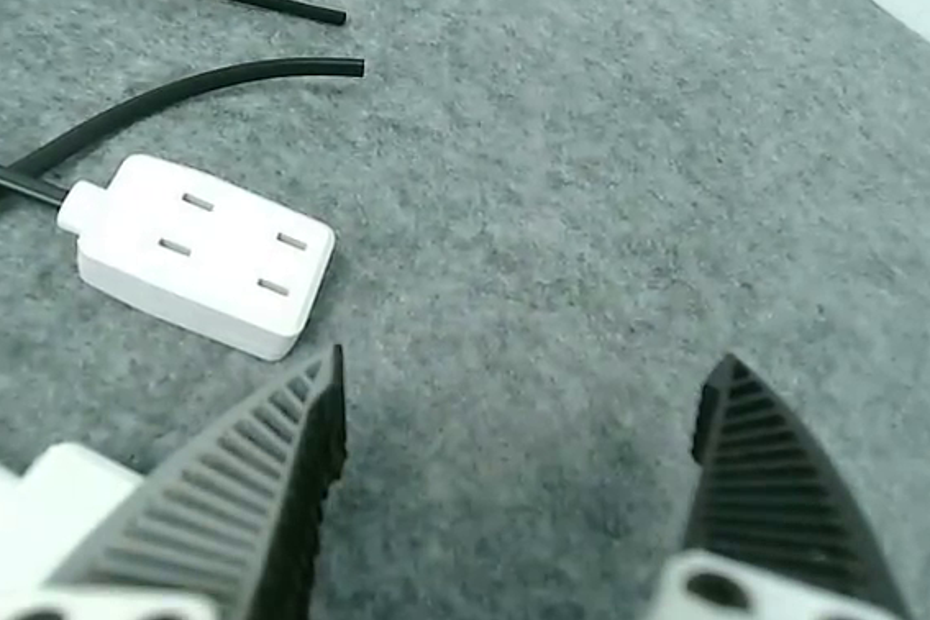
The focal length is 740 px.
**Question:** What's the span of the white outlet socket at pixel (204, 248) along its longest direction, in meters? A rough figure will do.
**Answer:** 0.06 m

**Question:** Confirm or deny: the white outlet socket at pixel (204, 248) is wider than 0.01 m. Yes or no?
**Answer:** yes

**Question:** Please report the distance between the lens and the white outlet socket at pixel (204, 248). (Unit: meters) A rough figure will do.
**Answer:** 0.16 m

